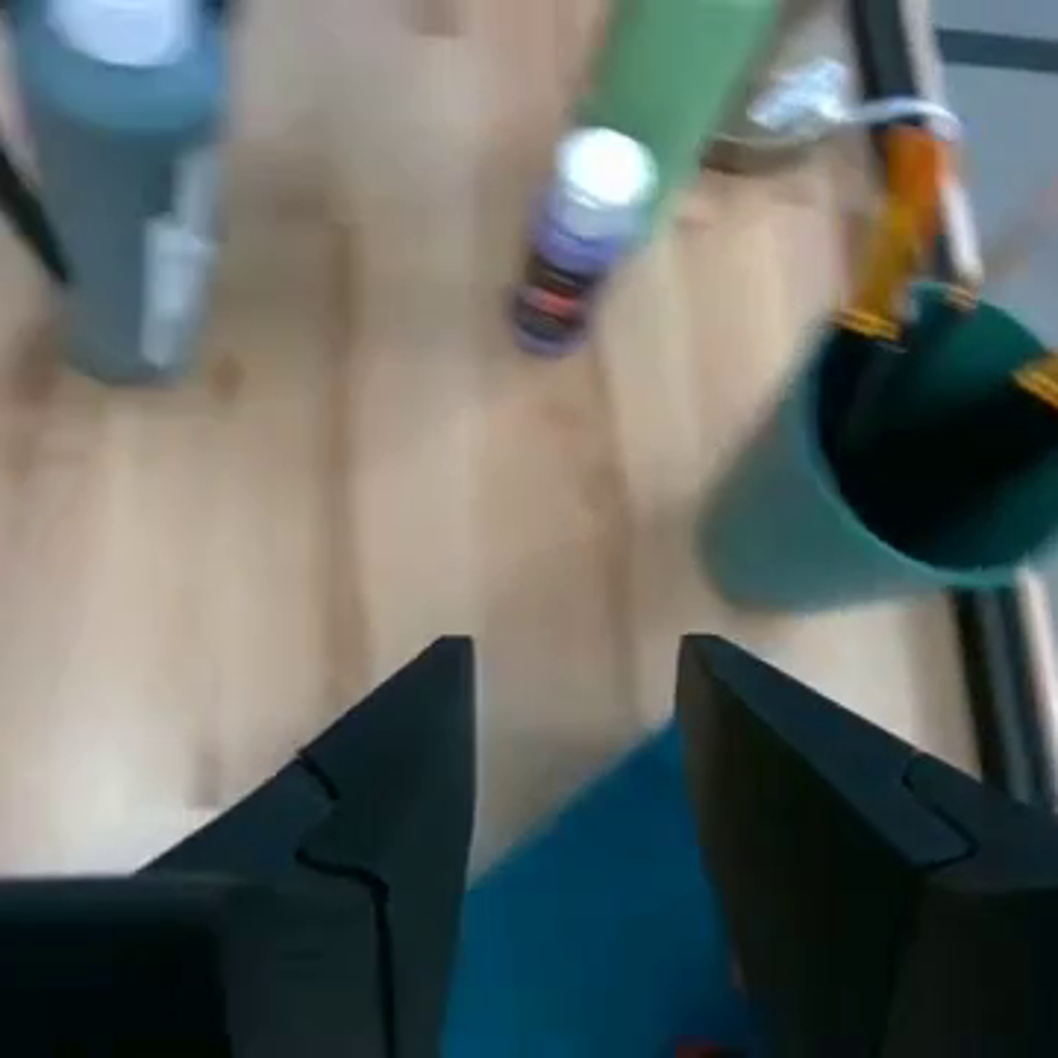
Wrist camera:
Which way, right or left in the image, would the grey white-capped bottle at pixel (116, 57) be shoved if the green bottle at pixel (683, 45) were pushed straight into it?
Left.
On which side should I place a label so it stays clear of the teal cup, left or right?
Left.
If the photo were cut vertically halfway between the teal cup and the small purple bottle at pixel (592, 216), would the small purple bottle at pixel (592, 216) be on the right or left piece?
Left.
